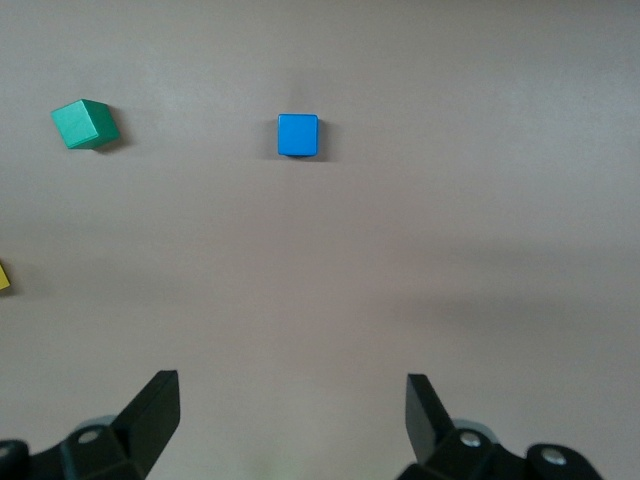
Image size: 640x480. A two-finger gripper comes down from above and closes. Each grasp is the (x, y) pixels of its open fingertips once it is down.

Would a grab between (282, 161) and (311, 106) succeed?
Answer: Yes

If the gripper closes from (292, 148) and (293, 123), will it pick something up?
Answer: No

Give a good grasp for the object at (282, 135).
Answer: [[274, 136], [326, 136]]

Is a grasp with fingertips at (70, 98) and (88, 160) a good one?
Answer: Yes

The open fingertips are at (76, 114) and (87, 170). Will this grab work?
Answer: No

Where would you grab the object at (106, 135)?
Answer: [[67, 99], [111, 152]]

